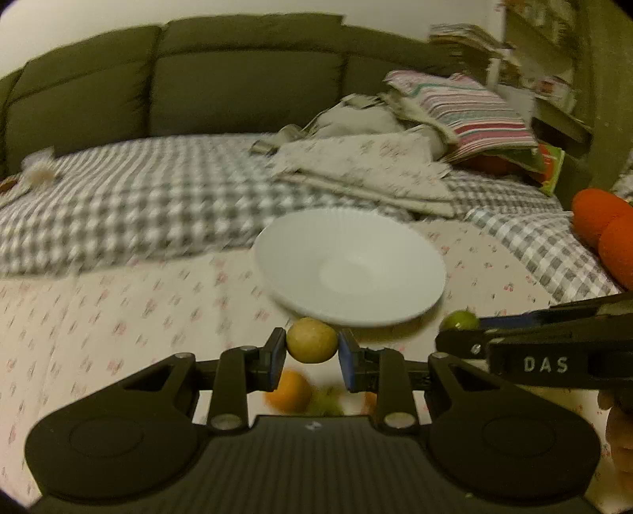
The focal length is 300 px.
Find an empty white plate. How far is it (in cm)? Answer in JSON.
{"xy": [352, 265], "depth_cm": 36.1}
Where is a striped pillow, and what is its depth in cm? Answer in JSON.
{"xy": [471, 111], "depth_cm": 54.9}
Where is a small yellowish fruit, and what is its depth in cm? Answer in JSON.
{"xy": [311, 341], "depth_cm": 14.2}
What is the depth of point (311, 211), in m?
0.390
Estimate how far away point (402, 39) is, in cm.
80.1
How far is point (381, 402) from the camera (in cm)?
6.9
